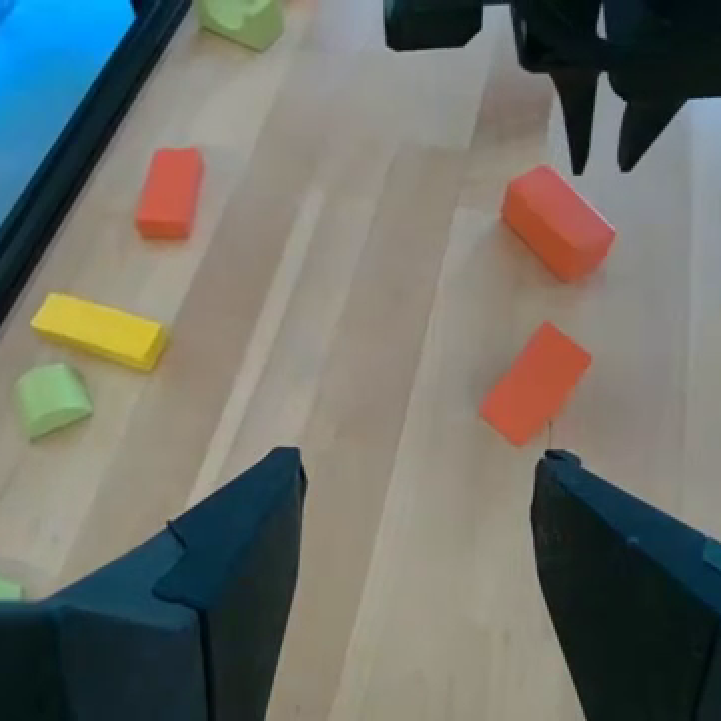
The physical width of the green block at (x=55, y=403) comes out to 1.4in.
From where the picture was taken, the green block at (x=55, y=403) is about 13.2in away.
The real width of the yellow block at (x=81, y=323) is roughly 1.1in.
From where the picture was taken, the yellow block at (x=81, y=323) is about 14.1in away.
